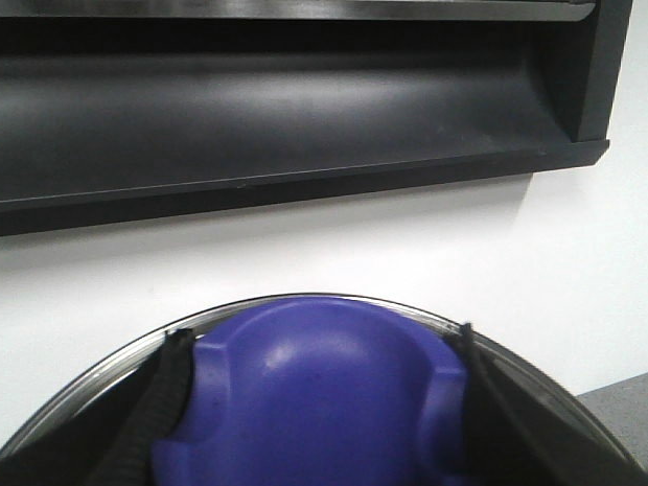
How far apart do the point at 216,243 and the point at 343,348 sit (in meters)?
0.318

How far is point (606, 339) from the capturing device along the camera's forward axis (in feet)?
2.037

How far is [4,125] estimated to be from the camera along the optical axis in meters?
0.297

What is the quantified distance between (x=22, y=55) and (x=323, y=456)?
1.035ft

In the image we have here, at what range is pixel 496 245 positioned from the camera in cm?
51.5

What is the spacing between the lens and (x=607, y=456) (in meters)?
0.067

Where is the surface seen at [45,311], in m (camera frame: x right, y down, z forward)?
(-0.201, 0.049, 0.374)

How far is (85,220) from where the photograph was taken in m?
0.305

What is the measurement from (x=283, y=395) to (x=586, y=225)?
539mm

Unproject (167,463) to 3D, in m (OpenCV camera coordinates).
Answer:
(-0.022, 0.031, 0.075)

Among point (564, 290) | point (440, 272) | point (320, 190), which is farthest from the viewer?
point (564, 290)

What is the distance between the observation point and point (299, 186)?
0.348m

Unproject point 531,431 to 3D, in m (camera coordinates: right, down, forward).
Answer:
(0.028, 0.025, 0.071)

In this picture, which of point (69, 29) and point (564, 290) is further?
point (564, 290)

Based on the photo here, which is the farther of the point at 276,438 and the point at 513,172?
the point at 513,172

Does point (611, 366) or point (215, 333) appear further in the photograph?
point (611, 366)

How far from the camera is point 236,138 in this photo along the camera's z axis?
342 millimetres

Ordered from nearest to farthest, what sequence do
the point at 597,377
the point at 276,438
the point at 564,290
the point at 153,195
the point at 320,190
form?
the point at 276,438, the point at 153,195, the point at 320,190, the point at 564,290, the point at 597,377

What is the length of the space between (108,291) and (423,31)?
315mm

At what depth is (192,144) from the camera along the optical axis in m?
0.331

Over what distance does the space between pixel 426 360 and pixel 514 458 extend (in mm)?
26

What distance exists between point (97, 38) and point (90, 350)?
0.227 m

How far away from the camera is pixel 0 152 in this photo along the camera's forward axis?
294 mm
